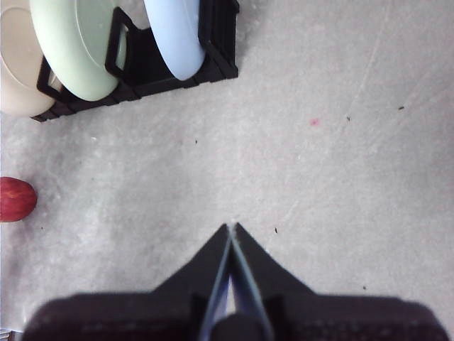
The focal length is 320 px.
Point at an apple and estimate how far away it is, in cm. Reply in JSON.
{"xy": [15, 199], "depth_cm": 49.3}
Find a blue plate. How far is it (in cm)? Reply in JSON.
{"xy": [174, 35], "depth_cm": 32.8}
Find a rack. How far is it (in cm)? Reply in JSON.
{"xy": [213, 64], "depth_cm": 41.2}
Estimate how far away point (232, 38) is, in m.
0.44
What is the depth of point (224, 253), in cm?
10.2
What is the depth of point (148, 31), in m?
0.50
